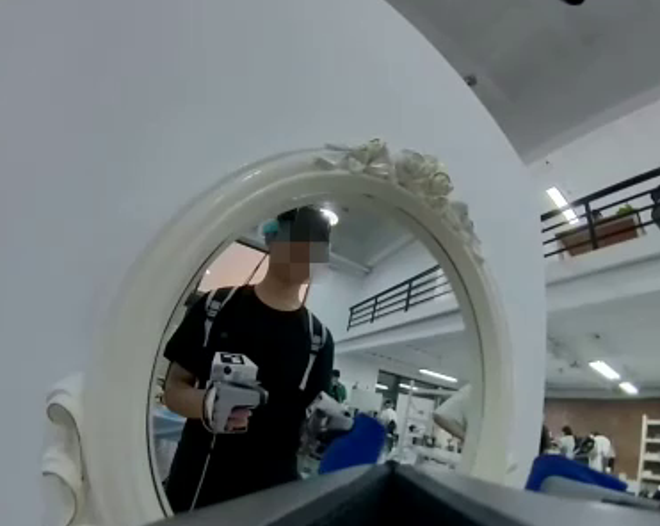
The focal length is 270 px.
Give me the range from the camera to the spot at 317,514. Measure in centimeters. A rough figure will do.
5 cm
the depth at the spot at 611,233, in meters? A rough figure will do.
1.87 m
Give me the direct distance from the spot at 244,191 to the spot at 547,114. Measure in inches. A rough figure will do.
157 in
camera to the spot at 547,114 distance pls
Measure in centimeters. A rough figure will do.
260 cm
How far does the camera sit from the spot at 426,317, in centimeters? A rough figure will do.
362 cm
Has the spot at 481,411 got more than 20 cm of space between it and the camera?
yes
